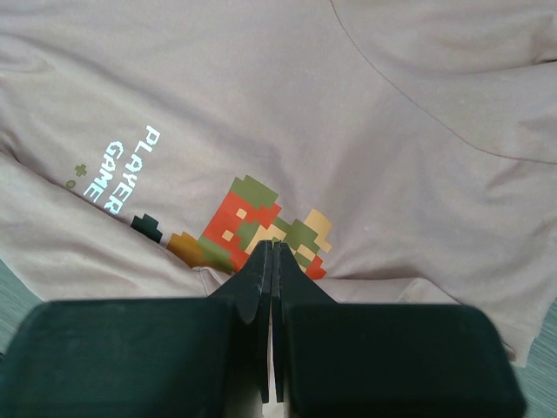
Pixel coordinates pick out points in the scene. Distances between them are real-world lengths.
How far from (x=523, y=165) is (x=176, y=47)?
0.26 m

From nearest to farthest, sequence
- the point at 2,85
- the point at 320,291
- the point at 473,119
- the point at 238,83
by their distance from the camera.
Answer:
the point at 320,291, the point at 473,119, the point at 238,83, the point at 2,85

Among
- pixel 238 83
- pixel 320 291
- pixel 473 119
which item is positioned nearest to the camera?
pixel 320 291

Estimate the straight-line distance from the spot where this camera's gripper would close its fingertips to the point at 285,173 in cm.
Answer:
11.1

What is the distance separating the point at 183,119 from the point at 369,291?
187 mm

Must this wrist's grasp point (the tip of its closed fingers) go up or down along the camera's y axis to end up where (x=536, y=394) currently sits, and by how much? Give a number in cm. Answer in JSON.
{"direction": "down", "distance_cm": 11.5}

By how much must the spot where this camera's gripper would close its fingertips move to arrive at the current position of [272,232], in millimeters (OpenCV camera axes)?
(-2, 0, 107)

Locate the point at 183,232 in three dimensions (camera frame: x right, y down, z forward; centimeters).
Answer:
(-7.6, 1.8, 26.9)

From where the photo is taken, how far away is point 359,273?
24.6cm

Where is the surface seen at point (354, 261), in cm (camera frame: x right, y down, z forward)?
(5.4, 3.8, 24.7)

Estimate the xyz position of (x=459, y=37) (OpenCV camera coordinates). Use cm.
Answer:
(11.7, -11.2, 22.0)

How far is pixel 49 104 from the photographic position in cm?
27.8

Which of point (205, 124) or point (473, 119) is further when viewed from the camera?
point (205, 124)

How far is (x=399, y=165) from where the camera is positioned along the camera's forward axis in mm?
236

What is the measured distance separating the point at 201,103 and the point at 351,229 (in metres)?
0.15

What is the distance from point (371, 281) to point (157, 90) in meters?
0.21

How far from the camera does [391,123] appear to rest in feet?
0.77

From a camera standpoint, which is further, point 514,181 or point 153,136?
point 153,136

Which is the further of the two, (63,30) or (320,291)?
(63,30)

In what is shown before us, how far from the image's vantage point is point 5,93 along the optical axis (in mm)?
282

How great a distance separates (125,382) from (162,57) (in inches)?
10.75

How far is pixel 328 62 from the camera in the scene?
238 millimetres

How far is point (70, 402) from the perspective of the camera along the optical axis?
0.03m

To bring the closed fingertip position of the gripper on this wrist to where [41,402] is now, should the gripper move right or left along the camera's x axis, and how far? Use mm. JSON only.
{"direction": "left", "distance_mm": 18}

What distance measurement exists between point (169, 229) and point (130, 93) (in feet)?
0.36

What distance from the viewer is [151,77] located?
0.26m

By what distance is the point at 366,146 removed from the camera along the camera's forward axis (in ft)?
0.78
